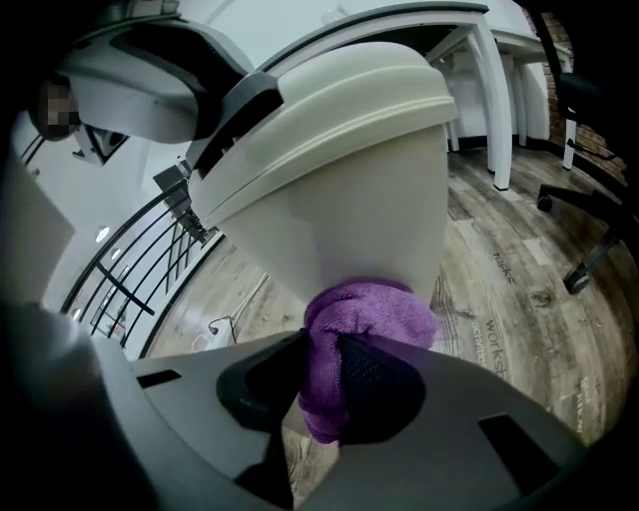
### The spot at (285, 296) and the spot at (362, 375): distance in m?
0.517 m

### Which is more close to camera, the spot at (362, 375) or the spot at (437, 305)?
the spot at (362, 375)

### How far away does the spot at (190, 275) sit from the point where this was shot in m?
1.474 m

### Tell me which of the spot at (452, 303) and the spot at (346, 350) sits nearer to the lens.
the spot at (346, 350)

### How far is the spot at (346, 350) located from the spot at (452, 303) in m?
0.354 m

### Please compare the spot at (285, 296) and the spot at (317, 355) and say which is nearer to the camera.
the spot at (317, 355)

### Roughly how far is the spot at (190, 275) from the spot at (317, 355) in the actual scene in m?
2.123 m

